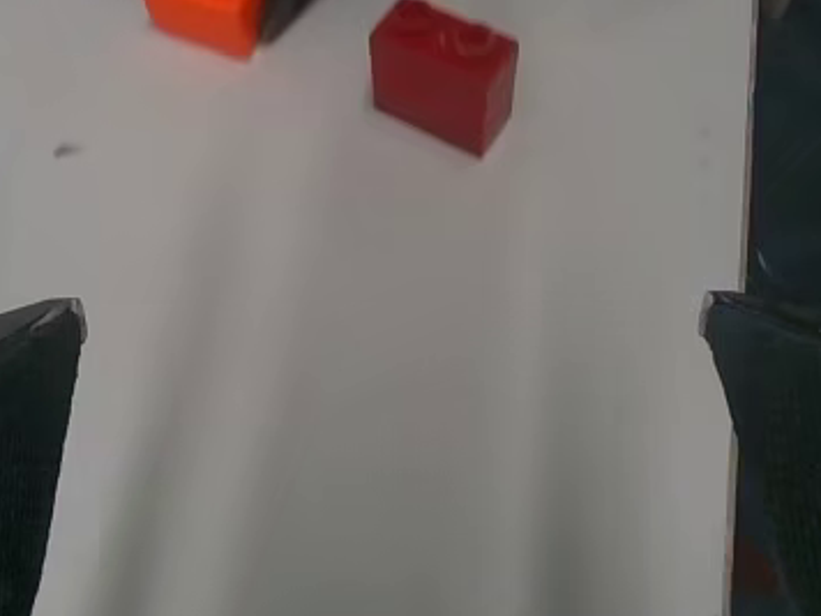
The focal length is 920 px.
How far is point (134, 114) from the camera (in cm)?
24.0
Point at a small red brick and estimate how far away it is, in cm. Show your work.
Position in the image: (441, 65)
Opposite edges: (372, 39), (509, 104)
Size in the image = √((509 - 372)² + (104 - 39)²) = 152 px
Actual size ≈ 3.6 cm
Distance = focal length × actual size / size in the image = 920 × 3.6 / 152 = 21.8 cm
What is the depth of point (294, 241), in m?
0.218
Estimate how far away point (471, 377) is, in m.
0.197
